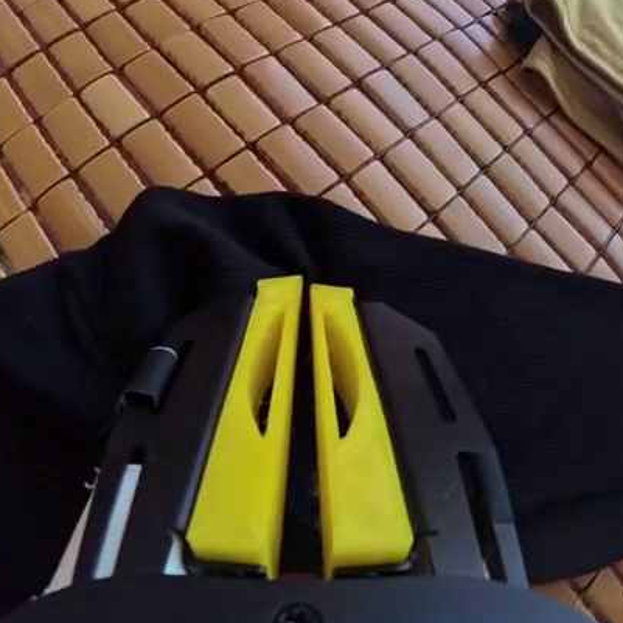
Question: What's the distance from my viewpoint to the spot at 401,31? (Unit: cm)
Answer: 23.9

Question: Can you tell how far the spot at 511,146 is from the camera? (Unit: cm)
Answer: 23.6

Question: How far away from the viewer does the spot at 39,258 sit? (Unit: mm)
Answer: 174

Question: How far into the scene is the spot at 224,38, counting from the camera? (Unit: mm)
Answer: 213

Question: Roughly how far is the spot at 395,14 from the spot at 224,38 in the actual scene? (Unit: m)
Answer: 0.115

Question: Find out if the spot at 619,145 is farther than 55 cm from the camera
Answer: Nope

